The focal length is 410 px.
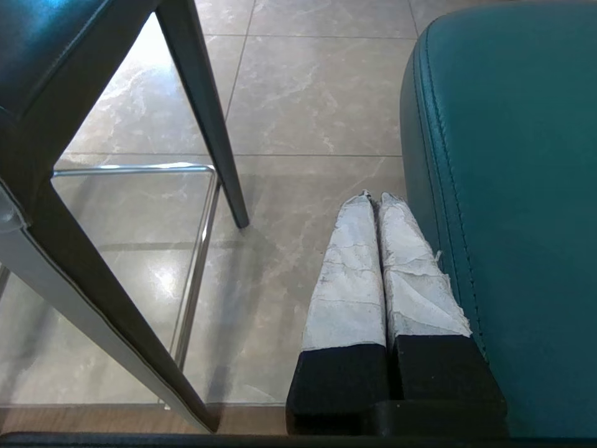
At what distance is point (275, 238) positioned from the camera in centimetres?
92.2

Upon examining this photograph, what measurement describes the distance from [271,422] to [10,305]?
579 millimetres

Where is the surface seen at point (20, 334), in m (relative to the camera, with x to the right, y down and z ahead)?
(-0.529, 0.212, 0.817)

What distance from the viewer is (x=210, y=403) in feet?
2.35

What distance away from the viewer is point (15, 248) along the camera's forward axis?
0.29 metres

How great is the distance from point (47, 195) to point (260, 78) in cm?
110.4

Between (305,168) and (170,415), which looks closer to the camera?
(170,415)

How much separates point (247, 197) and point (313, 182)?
0.542 feet

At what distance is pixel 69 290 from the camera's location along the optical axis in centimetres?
32.5

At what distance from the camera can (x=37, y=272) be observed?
311 millimetres

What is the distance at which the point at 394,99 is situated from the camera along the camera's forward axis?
3.916 feet

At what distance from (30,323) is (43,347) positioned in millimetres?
66

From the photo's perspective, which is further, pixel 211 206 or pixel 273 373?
pixel 211 206

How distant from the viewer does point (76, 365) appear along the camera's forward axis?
0.77 meters

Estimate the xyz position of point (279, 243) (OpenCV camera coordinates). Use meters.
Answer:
(-0.040, 0.043, 0.911)

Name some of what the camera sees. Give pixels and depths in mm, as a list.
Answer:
- tile floor (311,93): 1238 mm

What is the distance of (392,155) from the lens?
1.05 meters

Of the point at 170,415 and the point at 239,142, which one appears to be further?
the point at 239,142
